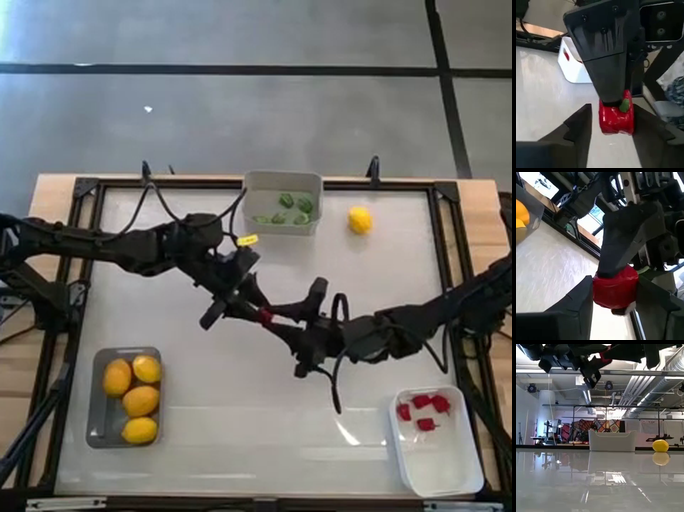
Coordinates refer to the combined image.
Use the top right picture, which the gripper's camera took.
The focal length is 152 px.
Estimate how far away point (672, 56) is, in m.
2.10
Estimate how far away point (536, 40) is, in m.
0.51
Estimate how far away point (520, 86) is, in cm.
36.5
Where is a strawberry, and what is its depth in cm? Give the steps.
Location: (616, 118)
Opposite edges: (598, 111), (633, 111)
Size in the image = 633 - 598 = 35 px
Real size ≈ 2.2 cm
Depth = focal length · real size / size in the image = 152 · 2.2 / 35 = 9.6 cm
